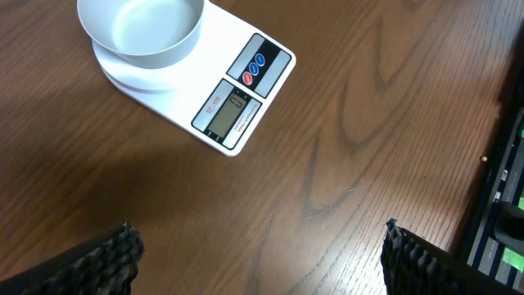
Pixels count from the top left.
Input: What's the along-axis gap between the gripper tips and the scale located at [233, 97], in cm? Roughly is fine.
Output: 23
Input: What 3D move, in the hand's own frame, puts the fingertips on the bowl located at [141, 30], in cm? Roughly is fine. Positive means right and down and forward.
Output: (-14, -6, +25)
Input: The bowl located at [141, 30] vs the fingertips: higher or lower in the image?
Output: Higher
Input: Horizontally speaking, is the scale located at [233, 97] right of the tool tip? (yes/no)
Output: No
